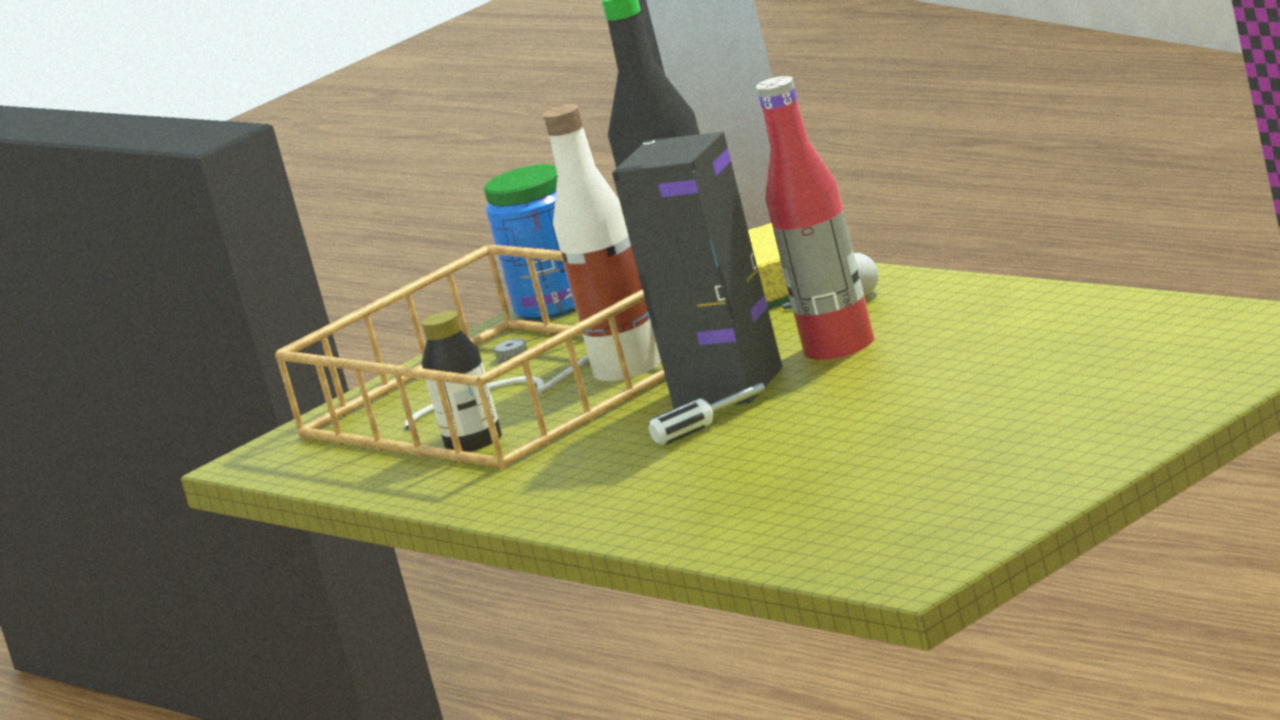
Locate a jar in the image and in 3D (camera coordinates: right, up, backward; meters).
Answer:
(530, 228), at (-0.096, 0.116, -3.646)

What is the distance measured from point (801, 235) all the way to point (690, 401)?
6.38 inches

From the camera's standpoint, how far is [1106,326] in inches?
129.91

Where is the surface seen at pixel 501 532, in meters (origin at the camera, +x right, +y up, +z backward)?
(-0.107, -0.133, -3.199)

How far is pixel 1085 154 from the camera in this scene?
6996mm

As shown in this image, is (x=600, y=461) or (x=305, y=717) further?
(x=305, y=717)

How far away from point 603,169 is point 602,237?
13.844 feet

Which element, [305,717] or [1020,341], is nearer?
[1020,341]

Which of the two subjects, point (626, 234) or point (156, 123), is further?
point (156, 123)

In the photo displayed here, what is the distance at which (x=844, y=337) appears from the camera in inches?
133.22

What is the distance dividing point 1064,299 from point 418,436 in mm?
542

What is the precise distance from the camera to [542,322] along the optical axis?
12.058 ft

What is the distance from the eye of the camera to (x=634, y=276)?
11.347 feet

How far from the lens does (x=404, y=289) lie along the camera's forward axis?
11.786 feet

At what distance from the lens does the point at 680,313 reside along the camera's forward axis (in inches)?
131.05

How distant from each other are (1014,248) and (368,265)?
4.461ft

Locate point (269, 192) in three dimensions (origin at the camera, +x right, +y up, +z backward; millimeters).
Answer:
(-456, 206, -5093)

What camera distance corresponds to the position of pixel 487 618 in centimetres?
566.9
